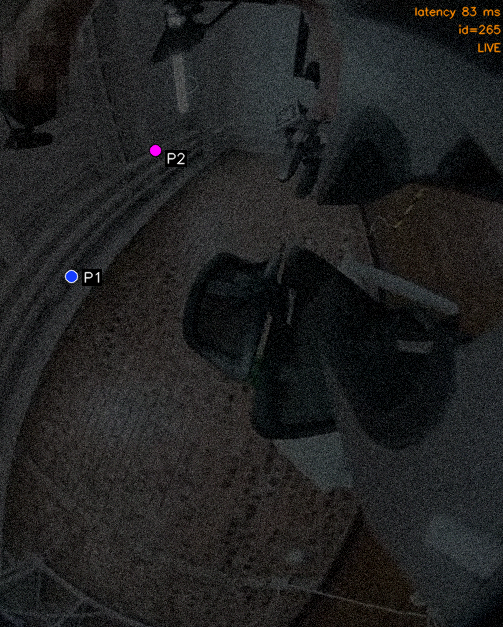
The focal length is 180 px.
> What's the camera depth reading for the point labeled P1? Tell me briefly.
Roughly 149 centimetres.
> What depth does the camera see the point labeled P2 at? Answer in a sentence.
I'd estimate 178 centimetres.
